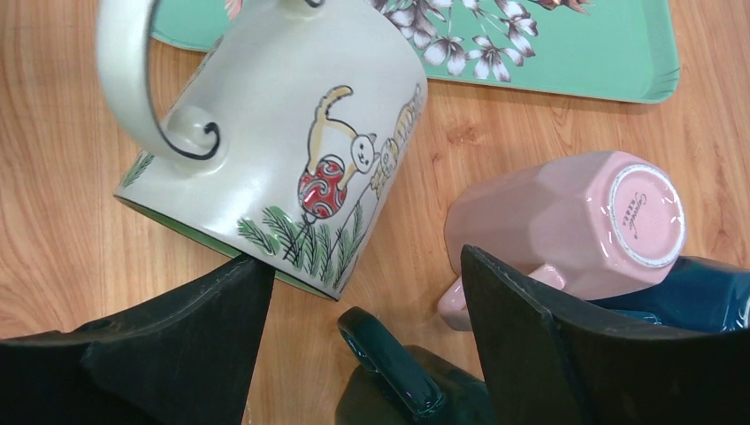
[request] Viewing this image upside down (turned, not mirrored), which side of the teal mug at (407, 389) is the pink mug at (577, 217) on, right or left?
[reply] left
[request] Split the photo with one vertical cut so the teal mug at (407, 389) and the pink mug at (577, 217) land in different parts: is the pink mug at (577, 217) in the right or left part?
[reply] right
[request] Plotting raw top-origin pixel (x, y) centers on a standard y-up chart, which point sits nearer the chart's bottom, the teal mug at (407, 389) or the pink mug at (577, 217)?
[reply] the pink mug
